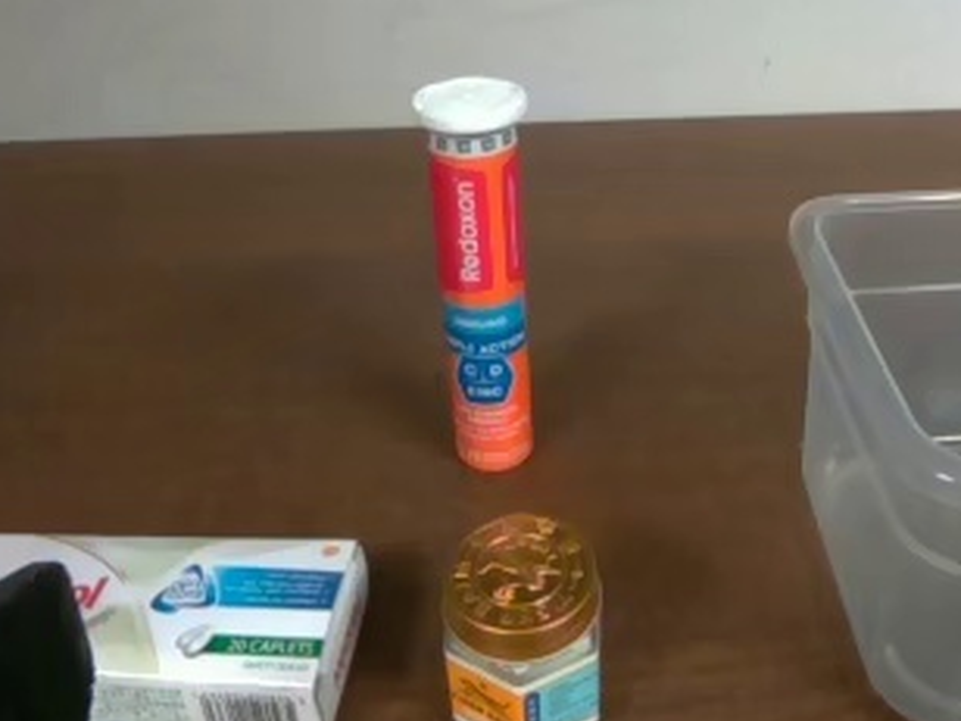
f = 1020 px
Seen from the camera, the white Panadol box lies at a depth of 266 millimetres.
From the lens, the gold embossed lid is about 245 millimetres away.
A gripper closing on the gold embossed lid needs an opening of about 37 millimetres.
